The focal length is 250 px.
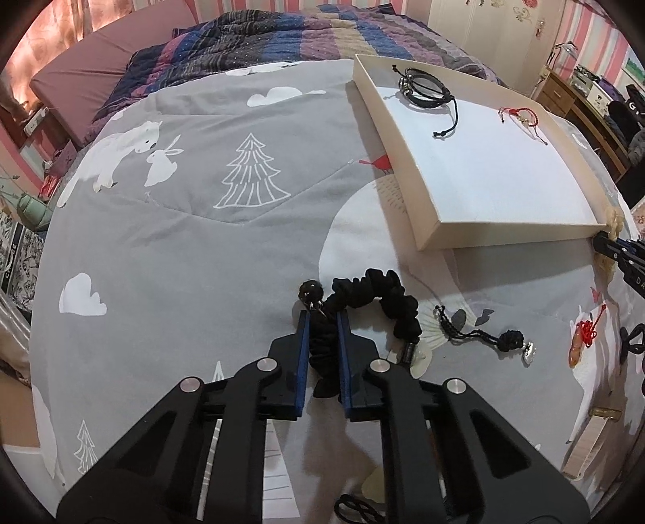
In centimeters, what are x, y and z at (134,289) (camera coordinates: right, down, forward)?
(-12.4, 2.2, 13.0)

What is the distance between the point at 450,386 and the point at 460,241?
99 mm

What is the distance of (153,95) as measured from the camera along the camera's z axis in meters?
0.246

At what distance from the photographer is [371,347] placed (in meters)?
0.092

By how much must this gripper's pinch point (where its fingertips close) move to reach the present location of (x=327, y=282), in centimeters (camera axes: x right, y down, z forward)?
(0.3, -2.1, 0.7)

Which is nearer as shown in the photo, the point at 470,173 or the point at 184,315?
the point at 184,315

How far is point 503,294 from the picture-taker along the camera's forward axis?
13.4cm

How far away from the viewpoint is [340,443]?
0.329 ft

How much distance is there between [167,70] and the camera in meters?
0.803

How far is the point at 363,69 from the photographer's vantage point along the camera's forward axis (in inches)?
7.54

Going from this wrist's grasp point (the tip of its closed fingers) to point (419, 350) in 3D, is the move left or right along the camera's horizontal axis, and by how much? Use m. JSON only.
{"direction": "right", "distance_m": 0.053}

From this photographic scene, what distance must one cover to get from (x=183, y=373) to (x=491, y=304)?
0.621 ft

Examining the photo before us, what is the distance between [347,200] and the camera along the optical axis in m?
0.161

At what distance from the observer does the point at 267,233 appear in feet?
0.491

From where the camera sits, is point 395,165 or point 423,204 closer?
point 423,204

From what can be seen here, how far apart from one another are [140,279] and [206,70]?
3.549ft

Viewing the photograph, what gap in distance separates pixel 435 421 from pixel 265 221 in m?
0.139

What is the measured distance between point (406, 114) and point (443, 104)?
0.072 m

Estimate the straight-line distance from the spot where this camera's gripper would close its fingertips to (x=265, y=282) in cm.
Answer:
3.8

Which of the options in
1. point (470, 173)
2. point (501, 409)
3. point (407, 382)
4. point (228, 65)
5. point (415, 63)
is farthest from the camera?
point (228, 65)

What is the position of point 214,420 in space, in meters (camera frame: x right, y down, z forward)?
(-0.035, 0.053, 0.063)

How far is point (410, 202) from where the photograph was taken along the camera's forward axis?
0.484 ft

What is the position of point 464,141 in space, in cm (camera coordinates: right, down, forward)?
(13.9, -11.3, 19.7)

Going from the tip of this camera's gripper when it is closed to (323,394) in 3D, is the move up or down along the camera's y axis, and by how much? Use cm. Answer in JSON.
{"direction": "down", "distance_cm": 3.3}

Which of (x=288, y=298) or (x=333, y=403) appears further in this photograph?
(x=288, y=298)

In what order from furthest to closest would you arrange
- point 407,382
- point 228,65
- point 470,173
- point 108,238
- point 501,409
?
point 228,65
point 470,173
point 108,238
point 501,409
point 407,382

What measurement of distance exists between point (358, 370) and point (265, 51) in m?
1.186
